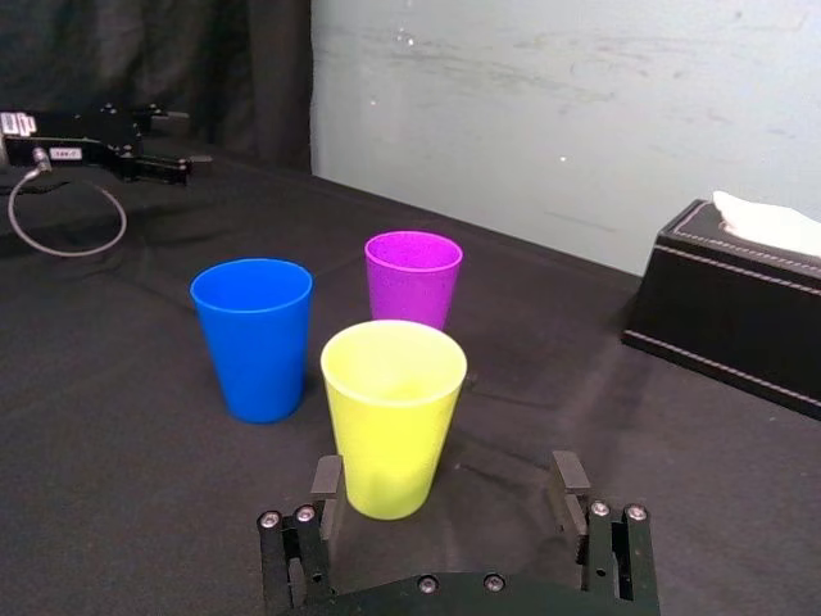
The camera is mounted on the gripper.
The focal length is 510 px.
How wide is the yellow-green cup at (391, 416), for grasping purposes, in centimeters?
5.4 cm
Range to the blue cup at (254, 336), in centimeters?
25.7 cm
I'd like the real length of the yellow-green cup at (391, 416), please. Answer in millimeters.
94 mm
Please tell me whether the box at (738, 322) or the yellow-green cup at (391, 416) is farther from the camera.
The box
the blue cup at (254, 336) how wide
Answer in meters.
0.056 m
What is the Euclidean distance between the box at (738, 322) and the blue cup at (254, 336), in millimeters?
319 mm
